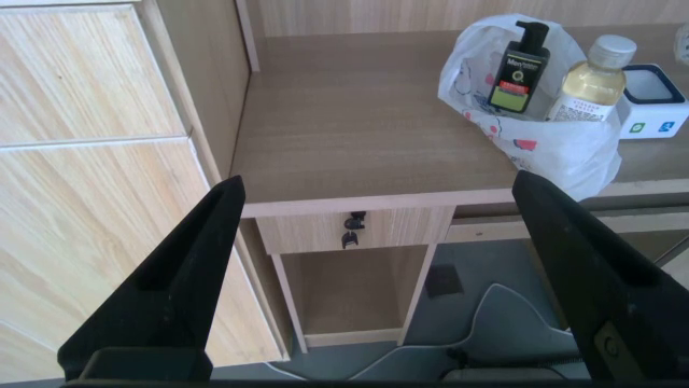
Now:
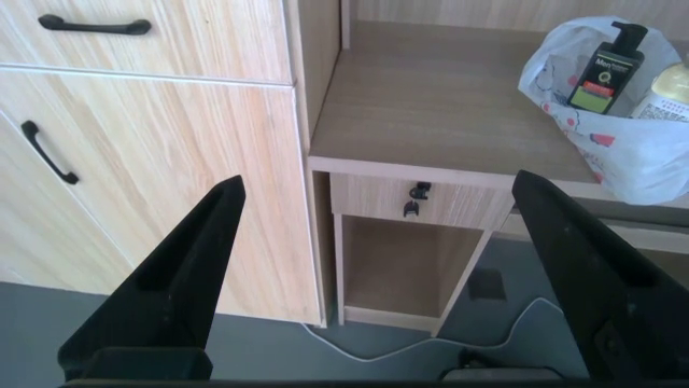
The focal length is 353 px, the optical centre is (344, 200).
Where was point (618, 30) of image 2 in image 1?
[522, 29]
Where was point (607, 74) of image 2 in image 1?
[520, 73]
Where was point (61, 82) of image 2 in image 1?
out of view
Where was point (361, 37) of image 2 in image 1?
[271, 56]
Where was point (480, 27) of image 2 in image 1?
[393, 32]
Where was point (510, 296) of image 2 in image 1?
[467, 288]
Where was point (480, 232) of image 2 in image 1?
[425, 246]
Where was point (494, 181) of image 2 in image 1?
[428, 200]
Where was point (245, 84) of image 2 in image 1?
[130, 141]
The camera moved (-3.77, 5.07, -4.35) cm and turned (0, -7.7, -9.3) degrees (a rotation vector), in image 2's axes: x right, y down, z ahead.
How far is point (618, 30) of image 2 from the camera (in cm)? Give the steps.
In image 1: (522, 29)
Lens distortion: small
Without the rotation = (522, 29) rotated by (0, 7.7, 9.3) degrees = (615, 52)
Disparity in y = 52 - 30 = 22 px
Pixels from centre = 52 - 200 = -148 px
Depth = (focal length * move down - pixels from centre * move ahead) / disparity = (353 * 5.07 - (-148) * (-4.35)) / 22 = (1789.71 - 643.8) / 22 = 1145.91 / 22 = 52.1 cm
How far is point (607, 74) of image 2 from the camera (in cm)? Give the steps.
In image 1: (520, 73)
Lens distortion: small
Without the rotation = (520, 73) rotated by (0, 7.7, 9.3) degrees = (604, 99)
Disparity in y = 99 - 74 = 25 px
Pixels from centre = 99 - 200 = -101 px
Depth = (focal length * move down - pixels from centre * move ahead) / disparity = (353 * 5.07 - (-101) * (-4.35)) / 25 = (1789.71 - 439.35) / 25 = 1350.36 / 25 = 54.0 cm
